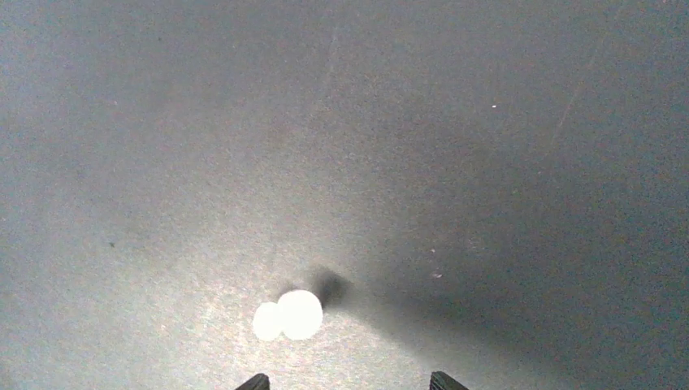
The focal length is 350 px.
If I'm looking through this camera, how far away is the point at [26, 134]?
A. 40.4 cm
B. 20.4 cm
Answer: B
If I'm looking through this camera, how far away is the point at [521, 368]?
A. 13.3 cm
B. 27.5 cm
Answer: A
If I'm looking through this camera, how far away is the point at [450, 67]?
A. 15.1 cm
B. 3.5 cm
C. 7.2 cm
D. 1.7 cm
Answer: A
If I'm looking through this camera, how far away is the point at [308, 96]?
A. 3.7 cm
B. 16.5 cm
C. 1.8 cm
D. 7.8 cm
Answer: B
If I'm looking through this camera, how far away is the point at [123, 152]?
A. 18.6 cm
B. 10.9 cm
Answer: A
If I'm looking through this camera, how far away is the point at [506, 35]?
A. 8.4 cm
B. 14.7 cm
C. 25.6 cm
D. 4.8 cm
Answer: B
